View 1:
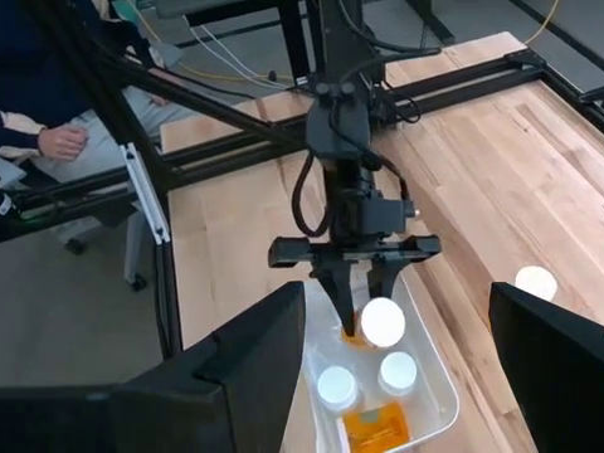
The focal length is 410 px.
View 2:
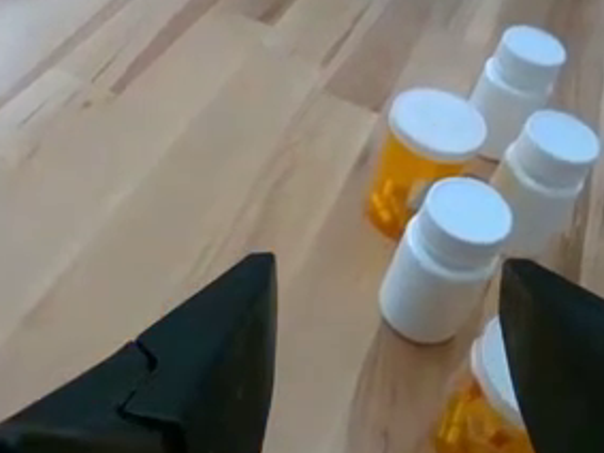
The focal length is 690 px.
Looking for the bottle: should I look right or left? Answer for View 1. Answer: Right.
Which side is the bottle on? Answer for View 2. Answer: Right.
